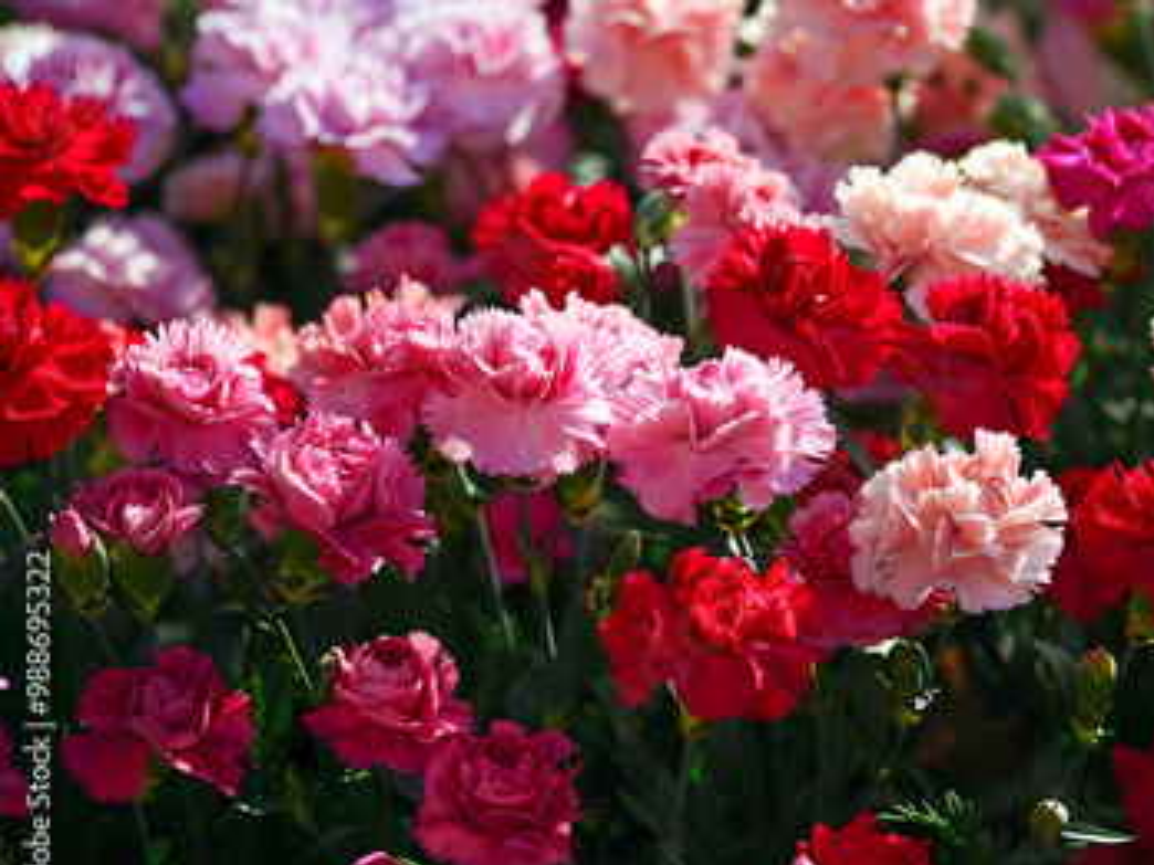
> Give your best guess for how wide the red carnation at (711, 637) is. Answer in mm. No need to be exact.
57
> Tell me how long the light pink carnation at (717, 435) is, end to end. Answer in mm. No need to be exact.
58
> What's the straight distance from the light pink carnation at (717, 435) over to the red carnation at (711, 637) (mm)? No need to be exact.
55
